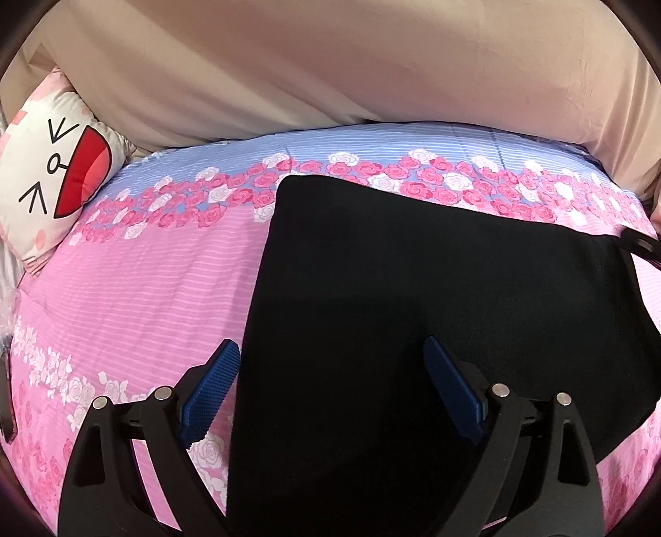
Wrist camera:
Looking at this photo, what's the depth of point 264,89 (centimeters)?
Looks like 27.8 centimeters.

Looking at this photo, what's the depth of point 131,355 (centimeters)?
Looks like 15.4 centimeters.

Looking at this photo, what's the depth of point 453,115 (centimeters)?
Looks like 28.3 centimeters.

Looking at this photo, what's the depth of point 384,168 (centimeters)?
Looks like 27.5 centimeters.

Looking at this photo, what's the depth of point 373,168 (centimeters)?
Looks like 27.6 centimeters.

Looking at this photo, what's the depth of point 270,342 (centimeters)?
Looks like 12.2 centimeters.

